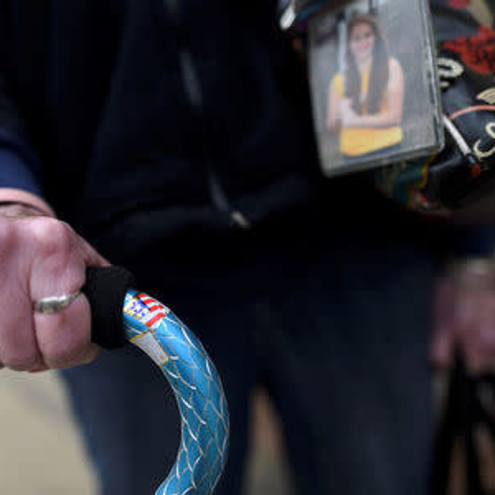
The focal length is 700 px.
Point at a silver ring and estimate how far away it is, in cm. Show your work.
Pixel: (55, 302)
Endpoints: (35, 309), (80, 294)
Span in pixels = sqrt((80 - 35)**2 + (309 - 294)**2) = 47 px
Actual span ~ 2.2 cm
Distance from the camera = focal length * actual span / span in pixels = 700 * 2.2 / 47 = 32.8 cm
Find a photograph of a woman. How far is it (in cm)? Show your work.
Pixel: (367, 93)
Endpoints: (365, 154), (368, 15)
Span in pixels = sqrt((368 - 365)**2 + (154 - 15)**2) = 139 px
Actual span ~ 7.8 cm
Distance from the camera = focal length * actual span / span in pixels = 700 * 7.8 / 139 = 39.3 cm
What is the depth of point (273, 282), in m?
0.52
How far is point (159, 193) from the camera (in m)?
0.46
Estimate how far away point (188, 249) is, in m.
0.48
